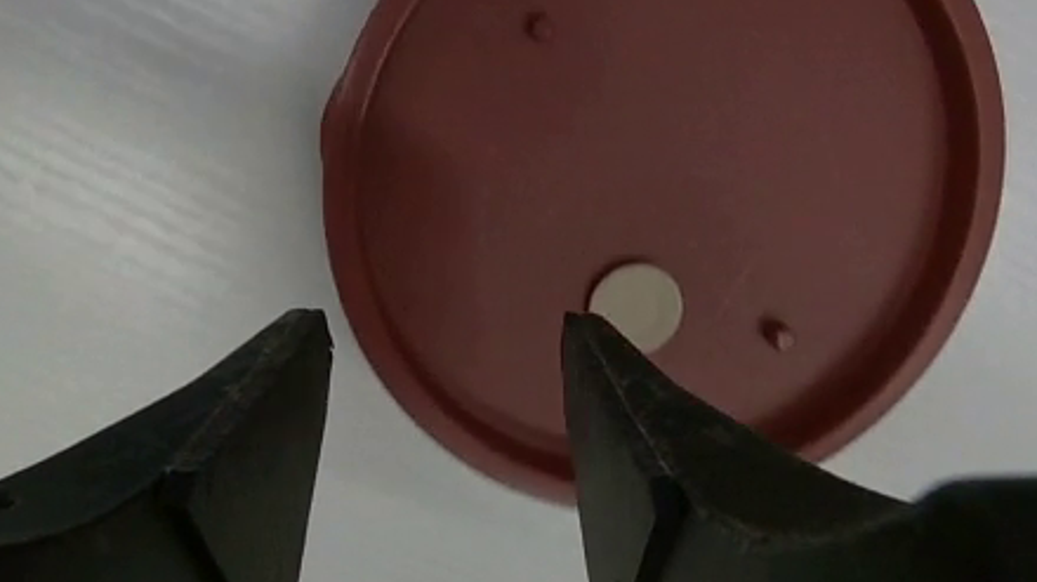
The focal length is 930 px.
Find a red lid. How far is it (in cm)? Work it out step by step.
Pixel: (684, 53)
Edges: (325, 211), (999, 95)
Size in pixels = √((999 - 325)² + (211 - 95)²) = 684 px
Real size ≈ 14.0 cm
Depth = focal length · real size / size in pixels = 930 · 14.0 / 684 = 19.0 cm
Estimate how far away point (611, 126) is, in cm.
19.1
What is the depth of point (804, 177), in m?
0.198
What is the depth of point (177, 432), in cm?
9.5
